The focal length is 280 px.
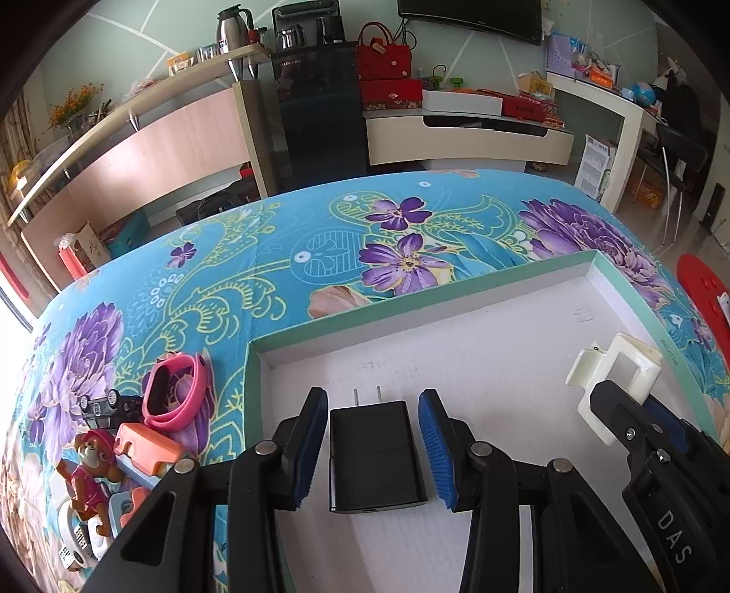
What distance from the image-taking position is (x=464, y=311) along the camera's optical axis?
0.188 m

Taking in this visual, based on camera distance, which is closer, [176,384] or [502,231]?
[176,384]

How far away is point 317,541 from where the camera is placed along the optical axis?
4.30 inches

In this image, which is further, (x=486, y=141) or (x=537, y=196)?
(x=486, y=141)

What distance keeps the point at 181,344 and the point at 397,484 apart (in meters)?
0.200

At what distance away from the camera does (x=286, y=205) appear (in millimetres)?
296

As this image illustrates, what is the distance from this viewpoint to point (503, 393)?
0.151m

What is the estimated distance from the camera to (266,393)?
16.1 centimetres

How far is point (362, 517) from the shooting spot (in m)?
0.117

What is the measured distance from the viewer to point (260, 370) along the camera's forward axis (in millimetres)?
161

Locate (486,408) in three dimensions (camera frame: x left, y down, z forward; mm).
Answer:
(-67, 50, 147)

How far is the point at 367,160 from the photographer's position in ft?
3.579

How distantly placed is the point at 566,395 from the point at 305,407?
0.156m

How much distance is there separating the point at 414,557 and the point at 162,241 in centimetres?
42.3

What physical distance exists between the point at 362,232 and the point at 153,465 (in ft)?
0.840

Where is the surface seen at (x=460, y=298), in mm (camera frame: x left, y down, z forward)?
(-60, -16, 179)

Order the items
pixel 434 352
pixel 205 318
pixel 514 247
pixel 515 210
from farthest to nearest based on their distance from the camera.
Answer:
pixel 515 210, pixel 514 247, pixel 205 318, pixel 434 352
